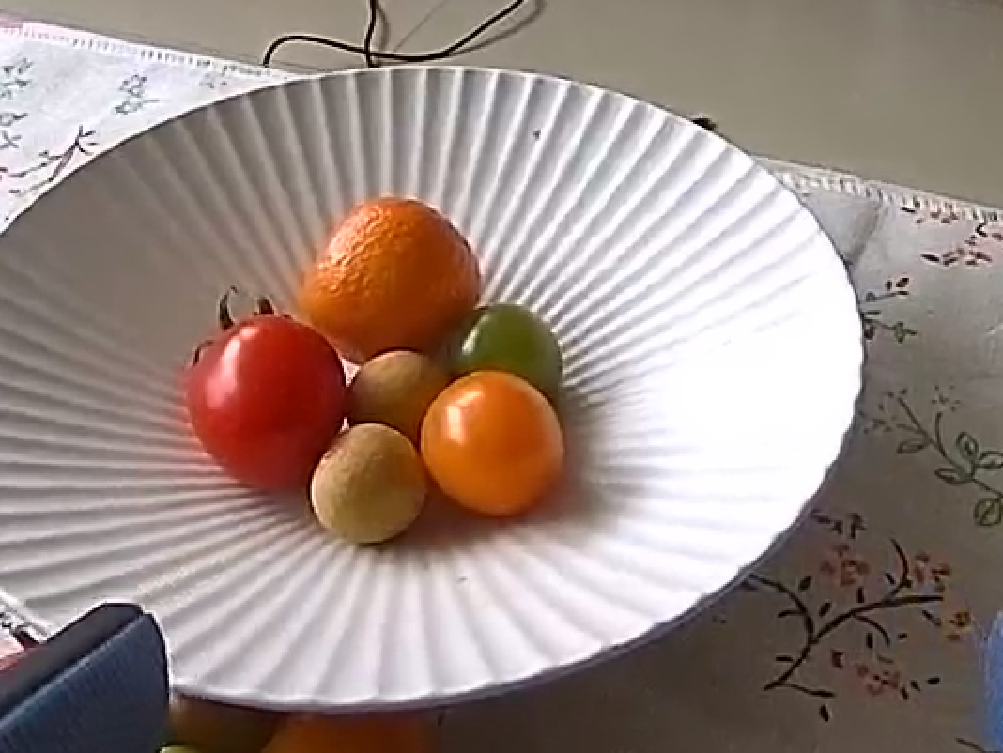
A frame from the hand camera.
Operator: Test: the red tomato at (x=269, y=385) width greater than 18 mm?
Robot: yep
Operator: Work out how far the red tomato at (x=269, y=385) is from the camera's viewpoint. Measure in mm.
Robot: The camera is separated from the red tomato at (x=269, y=385) by 288 mm.
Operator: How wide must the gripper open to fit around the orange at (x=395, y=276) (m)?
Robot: The real-world width of the orange at (x=395, y=276) is close to 0.036 m.
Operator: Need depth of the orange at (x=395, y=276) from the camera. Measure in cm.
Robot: The orange at (x=395, y=276) is at a depth of 30.8 cm.
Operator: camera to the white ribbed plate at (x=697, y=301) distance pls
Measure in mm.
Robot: The distance between the lens and the white ribbed plate at (x=697, y=301) is 322 mm.
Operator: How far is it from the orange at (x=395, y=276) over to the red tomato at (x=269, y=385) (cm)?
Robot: The orange at (x=395, y=276) and the red tomato at (x=269, y=385) are 3.9 cm apart.
